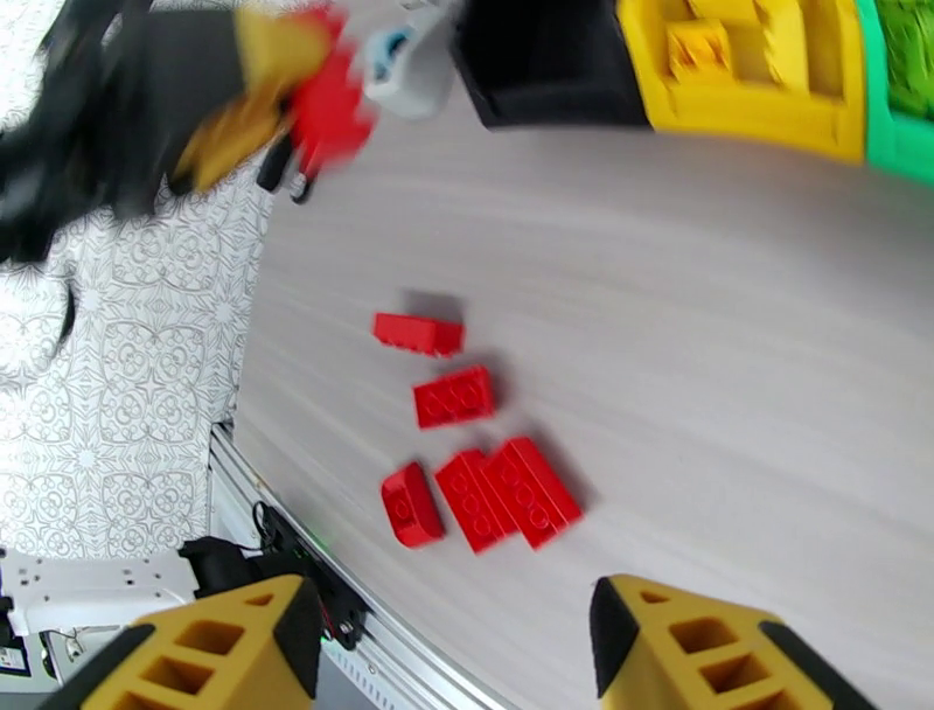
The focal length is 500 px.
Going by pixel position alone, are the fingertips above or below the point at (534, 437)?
below
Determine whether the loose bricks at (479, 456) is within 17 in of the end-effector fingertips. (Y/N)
Y
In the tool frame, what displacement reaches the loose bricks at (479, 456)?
right: 0.3 in, down: 4.6 in, forward: 7.7 in
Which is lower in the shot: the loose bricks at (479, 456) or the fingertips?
the fingertips
